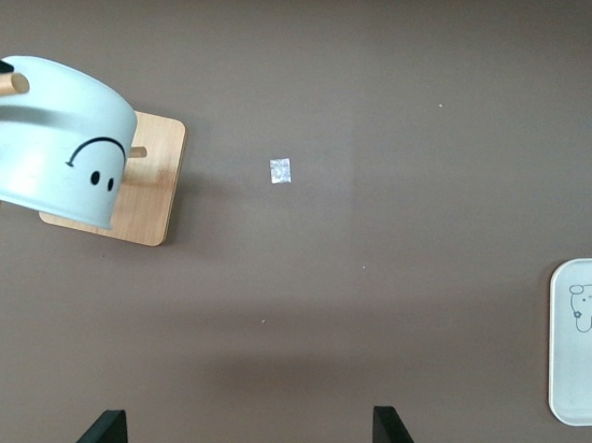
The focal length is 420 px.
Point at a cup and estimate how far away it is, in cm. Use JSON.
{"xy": [43, 143], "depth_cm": 23.0}
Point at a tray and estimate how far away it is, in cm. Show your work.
Position in the image: (587, 363)
Edges: (583, 258), (583, 426)
Size in the image = 426 - 258 = 168 px
True size ≈ 22.0 cm
Distance from the camera = focal length × true size / size in the image = 420 × 22.0 / 168 = 55.0 cm
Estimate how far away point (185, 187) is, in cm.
52.6
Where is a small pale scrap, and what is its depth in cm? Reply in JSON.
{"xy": [280, 172], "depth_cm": 52.4}
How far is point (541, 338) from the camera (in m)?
0.538
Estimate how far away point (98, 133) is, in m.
0.244
